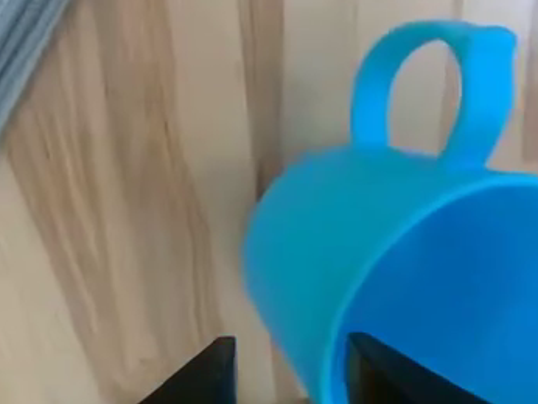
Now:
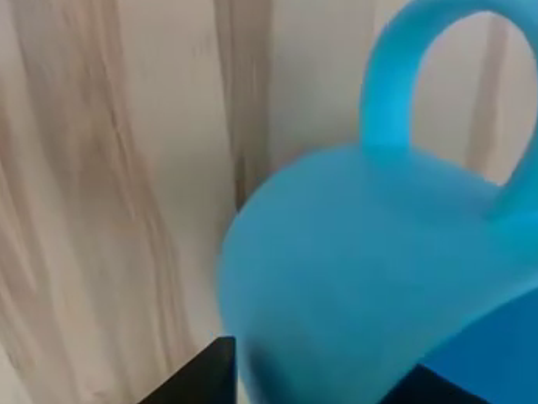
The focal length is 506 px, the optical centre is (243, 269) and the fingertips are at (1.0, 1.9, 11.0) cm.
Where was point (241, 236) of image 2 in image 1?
[260, 220]
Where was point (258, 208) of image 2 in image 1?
[272, 196]
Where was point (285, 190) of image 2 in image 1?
[293, 180]
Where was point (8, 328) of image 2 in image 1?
[75, 298]
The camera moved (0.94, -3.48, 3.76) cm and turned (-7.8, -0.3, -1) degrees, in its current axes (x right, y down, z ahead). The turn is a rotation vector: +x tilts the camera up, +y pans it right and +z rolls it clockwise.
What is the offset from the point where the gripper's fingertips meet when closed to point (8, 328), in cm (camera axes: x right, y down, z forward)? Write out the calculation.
In image 1: (75, 298)
Lens distortion: small
With the camera's turn undone = (75, 298) rotated by (7.8, 0.3, 1) degrees = (78, 226)
Parallax in y = 226 - 328 = -102 px
Pixels from centre = 226 - 269 = -43 px
Depth = (focal length * move down - pixels from centre * move ahead) / parallax = (506 * (-3.48) - (-43) * 3.76) / (-102) = (-1760.88 - (-161.68)) / (-102) = -1599.2 / (-102) = 15.7 cm
Right of the camera = (x - centre x) * depth / focal length = (8 - 243) * 15.7 / 506 = -7.3 cm
Down from the camera = (y - centre y) * depth / focal length = (328 - 269) * 15.7 / 506 = 1.8 cm
From the fingertips = (right, down, depth) - fingertips = (-7.3, 1.8, 15.7) - (1.0, 1.9, 11.0) = (-8.3, -0.1, 4.7) cm
Is that point where the fingertips would close? no
